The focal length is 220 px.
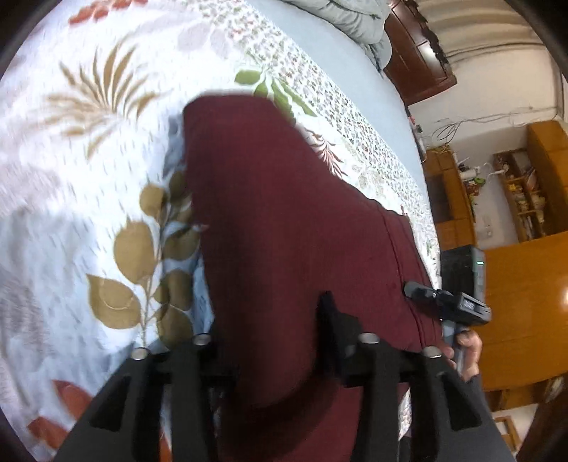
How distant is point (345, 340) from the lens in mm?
80

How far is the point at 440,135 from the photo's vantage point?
1.577m

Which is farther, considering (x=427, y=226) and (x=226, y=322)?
(x=427, y=226)

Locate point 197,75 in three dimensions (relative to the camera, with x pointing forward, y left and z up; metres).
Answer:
(0.126, 0.068, 0.132)

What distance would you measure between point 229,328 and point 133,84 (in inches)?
6.10

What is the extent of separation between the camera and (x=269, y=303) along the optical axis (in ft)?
0.307

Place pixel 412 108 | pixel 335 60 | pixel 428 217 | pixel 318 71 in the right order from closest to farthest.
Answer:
pixel 318 71 → pixel 335 60 → pixel 428 217 → pixel 412 108

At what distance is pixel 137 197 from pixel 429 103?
7.208 ft

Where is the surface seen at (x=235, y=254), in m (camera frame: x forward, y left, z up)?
(0.089, 0.020, -0.005)

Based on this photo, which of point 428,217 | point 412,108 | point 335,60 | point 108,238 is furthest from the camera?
point 412,108

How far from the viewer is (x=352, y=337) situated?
0.082 meters

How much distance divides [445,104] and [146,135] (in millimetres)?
2265

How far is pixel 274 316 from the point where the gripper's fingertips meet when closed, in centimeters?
3.7

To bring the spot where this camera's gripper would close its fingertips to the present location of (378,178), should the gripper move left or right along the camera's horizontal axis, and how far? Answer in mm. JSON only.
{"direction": "right", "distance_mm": 179}

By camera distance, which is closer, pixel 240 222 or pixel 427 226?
pixel 240 222

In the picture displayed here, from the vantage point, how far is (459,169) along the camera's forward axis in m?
1.588

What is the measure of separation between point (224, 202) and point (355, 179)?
25.0 centimetres

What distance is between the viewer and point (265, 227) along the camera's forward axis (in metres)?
0.102

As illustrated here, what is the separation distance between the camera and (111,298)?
7.2 cm

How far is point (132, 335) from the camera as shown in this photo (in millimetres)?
74

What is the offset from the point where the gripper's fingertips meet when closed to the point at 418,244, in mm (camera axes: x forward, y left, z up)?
(338, -337, 28)

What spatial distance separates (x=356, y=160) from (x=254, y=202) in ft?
0.907

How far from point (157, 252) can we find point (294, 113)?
0.217m

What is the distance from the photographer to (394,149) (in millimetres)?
523

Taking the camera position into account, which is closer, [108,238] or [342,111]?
[108,238]

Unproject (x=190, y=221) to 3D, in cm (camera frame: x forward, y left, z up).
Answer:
(11.0, 5.0, 1.1)

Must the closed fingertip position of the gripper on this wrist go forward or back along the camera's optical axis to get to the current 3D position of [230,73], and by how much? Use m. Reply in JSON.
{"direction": "forward", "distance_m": 0.024}
